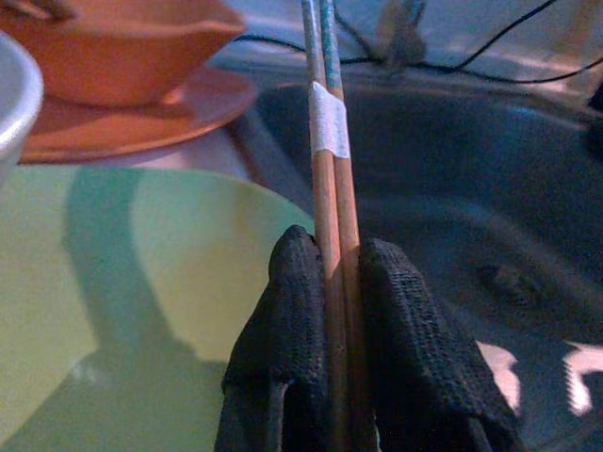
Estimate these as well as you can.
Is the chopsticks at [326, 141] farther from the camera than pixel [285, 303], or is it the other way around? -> The chopsticks at [326, 141].
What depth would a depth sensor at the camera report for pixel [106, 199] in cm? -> Roughly 16 cm.
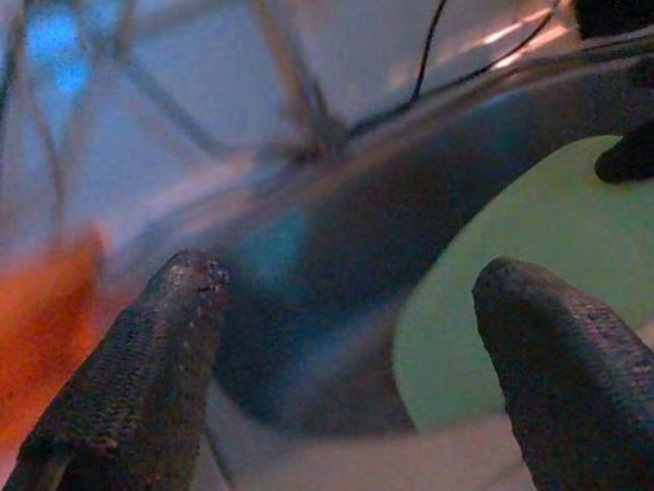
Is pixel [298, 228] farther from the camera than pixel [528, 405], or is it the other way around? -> Pixel [298, 228].
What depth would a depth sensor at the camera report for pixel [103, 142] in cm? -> Roughly 48 cm.
